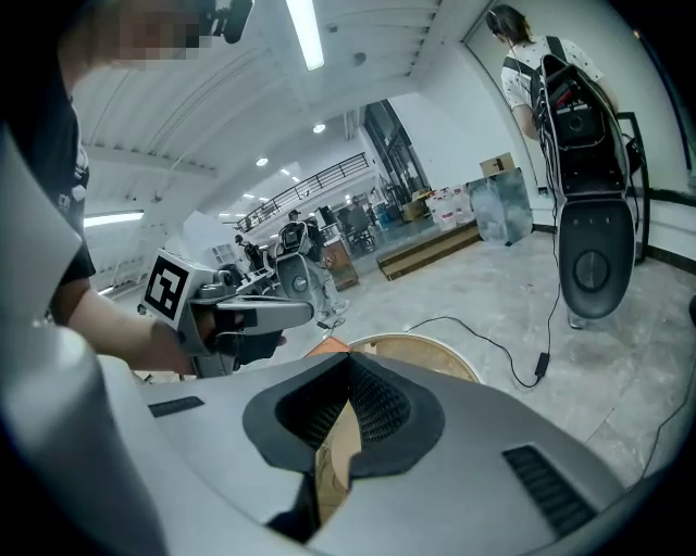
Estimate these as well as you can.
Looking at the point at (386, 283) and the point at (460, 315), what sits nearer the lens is the point at (460, 315).
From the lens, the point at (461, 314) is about 1.1m away.
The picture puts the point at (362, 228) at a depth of 3.1m.
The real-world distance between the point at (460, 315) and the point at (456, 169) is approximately 2.8m.
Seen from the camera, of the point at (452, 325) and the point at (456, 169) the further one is the point at (456, 169).
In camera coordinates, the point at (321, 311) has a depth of 1.9m.
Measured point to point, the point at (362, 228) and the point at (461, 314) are 2.4m apart.
